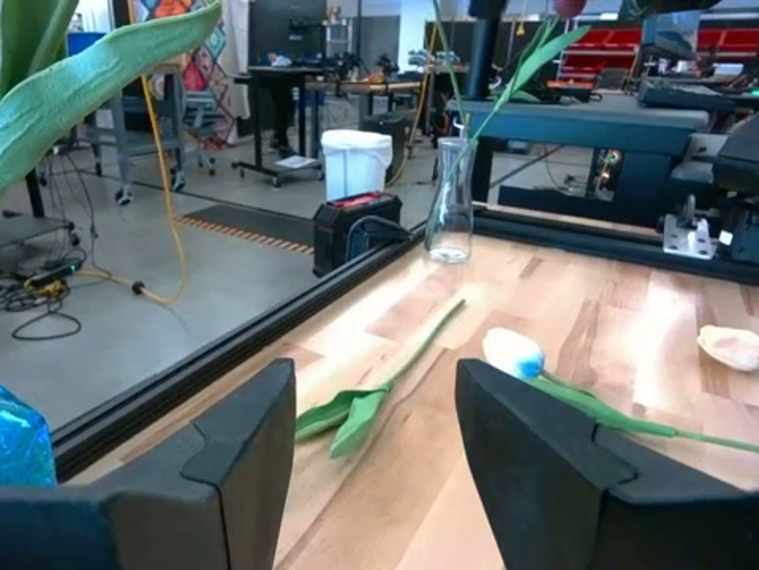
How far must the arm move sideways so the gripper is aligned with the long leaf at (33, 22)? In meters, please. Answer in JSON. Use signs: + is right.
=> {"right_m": -0.098}
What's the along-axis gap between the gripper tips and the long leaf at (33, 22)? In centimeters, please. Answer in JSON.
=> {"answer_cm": 7.1}
